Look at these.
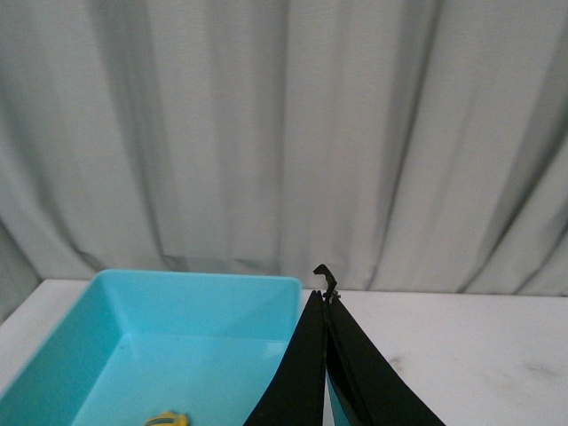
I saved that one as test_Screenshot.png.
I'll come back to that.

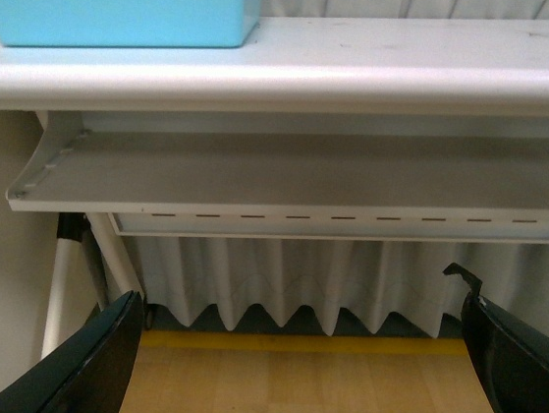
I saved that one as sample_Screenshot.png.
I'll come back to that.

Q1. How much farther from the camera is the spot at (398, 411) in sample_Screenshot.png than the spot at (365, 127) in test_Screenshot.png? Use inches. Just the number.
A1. 16.3

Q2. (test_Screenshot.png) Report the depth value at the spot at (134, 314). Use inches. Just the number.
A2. 17.9

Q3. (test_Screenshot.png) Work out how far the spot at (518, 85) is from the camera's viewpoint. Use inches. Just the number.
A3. 13.0

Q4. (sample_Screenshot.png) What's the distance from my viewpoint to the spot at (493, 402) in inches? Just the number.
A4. 3.4

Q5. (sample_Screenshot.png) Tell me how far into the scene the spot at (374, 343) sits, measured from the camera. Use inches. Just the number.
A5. 34.7

